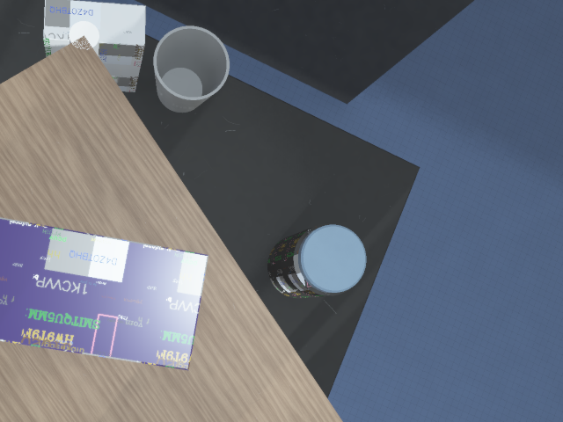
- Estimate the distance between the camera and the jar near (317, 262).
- 32.6 inches
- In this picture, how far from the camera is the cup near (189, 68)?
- 38.3 inches
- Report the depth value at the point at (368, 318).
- 66.7 inches
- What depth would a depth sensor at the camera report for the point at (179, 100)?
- 34.8 inches
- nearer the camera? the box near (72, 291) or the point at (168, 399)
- The box near (72, 291)
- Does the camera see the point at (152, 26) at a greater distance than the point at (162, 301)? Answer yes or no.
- Yes
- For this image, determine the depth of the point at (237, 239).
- 38.1 inches
